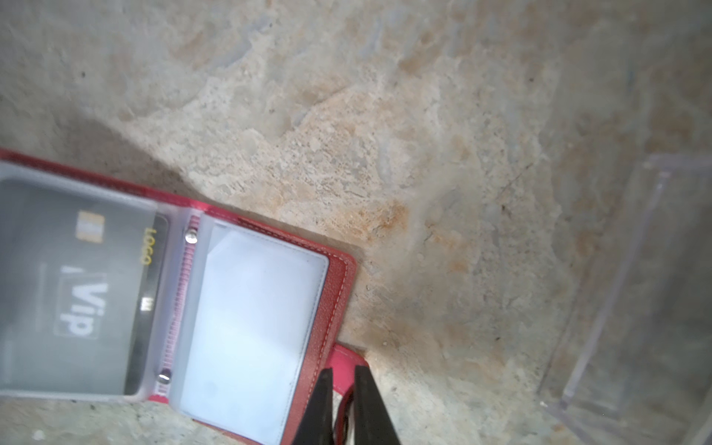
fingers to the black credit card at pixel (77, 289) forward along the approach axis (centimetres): 2.3
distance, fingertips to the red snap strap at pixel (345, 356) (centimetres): 2.6
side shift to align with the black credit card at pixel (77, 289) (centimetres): left by 10.9
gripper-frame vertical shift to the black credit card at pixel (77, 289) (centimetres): up by 2.5
